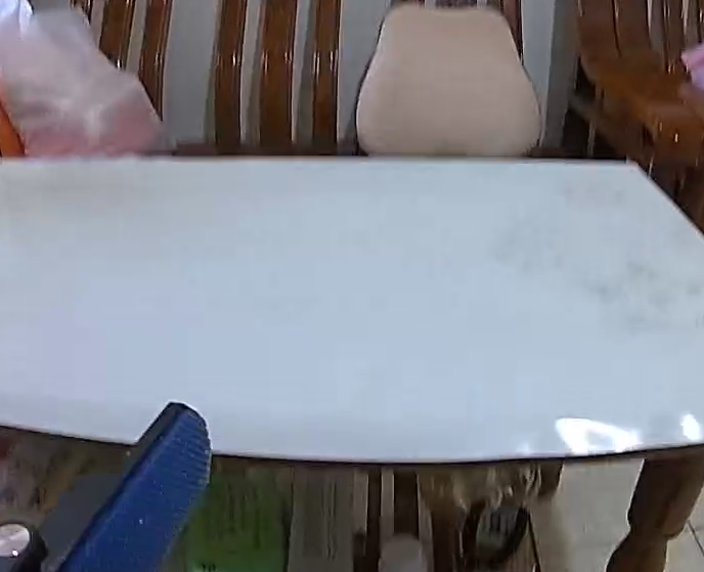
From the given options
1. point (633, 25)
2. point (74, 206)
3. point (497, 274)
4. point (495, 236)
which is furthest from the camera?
point (633, 25)

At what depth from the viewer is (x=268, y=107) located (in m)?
1.532

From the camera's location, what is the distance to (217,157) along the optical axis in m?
1.490

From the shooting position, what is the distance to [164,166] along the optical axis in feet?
2.469

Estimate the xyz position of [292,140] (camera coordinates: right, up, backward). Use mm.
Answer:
(-156, 361, -1558)

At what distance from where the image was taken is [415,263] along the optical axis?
0.522 meters

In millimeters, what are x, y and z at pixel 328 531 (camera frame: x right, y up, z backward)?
(-31, -251, -614)

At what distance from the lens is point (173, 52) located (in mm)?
1581

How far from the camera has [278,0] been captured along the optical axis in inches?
58.29

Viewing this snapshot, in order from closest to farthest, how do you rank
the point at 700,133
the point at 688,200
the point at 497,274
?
the point at 497,274 → the point at 700,133 → the point at 688,200

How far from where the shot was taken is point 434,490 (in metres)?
0.704

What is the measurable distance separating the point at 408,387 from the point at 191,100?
4.740 feet

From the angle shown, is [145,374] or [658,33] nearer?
[145,374]

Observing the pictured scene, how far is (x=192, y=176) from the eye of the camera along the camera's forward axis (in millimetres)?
714

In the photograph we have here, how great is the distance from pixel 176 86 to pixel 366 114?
0.595 m

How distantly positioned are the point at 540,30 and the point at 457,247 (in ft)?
4.070

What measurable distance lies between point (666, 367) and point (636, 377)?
0.088ft

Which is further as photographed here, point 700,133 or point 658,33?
point 658,33

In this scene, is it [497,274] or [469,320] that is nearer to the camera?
[469,320]

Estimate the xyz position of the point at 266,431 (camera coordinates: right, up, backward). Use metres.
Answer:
(-0.051, -0.084, -0.357)

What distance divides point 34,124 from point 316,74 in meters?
0.703

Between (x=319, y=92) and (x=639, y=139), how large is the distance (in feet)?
2.572

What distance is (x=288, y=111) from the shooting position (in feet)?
5.019
